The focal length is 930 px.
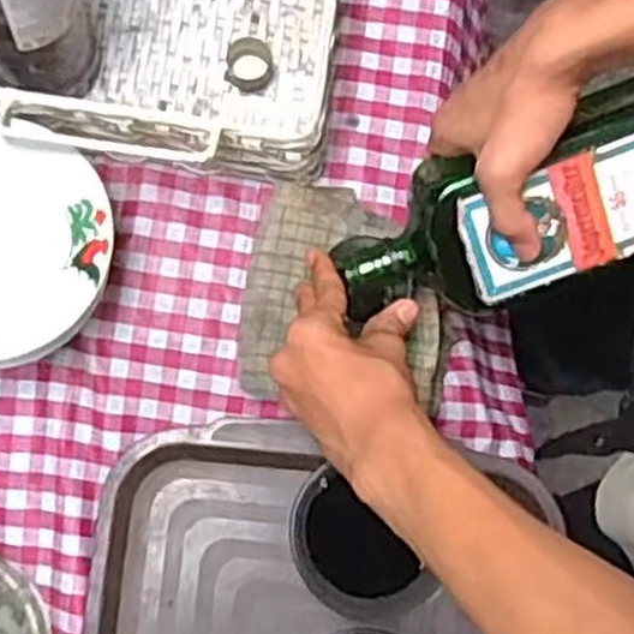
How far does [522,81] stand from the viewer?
47.6cm

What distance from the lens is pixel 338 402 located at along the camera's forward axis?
0.48m

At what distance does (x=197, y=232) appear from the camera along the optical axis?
0.62 m

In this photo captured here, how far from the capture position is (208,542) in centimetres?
61.8

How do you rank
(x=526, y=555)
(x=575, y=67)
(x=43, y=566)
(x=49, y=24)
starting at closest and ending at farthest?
(x=526, y=555)
(x=575, y=67)
(x=49, y=24)
(x=43, y=566)

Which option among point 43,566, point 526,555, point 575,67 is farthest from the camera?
point 43,566

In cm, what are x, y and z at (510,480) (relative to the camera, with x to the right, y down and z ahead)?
(12.6, 10.7, 61.8)

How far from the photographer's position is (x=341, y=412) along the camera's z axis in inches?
19.00

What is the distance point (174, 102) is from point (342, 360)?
25.6cm

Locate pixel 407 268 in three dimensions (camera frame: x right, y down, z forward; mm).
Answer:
(53, -29, 554)

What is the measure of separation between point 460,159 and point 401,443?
18.3 centimetres

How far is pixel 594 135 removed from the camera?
517 millimetres

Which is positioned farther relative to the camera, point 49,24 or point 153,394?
point 153,394

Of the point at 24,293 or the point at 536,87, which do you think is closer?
the point at 536,87

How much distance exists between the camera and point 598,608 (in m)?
0.35

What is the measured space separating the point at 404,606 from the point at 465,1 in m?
0.42

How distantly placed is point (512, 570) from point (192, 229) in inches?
13.18

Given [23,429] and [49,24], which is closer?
[49,24]

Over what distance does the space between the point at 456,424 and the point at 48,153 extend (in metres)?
0.32

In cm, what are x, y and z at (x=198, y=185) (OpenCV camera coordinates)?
(-8.1, -9.0, 63.1)

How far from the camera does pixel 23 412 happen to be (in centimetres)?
61.6

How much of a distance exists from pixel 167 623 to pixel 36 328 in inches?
8.49

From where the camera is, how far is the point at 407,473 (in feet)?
1.43
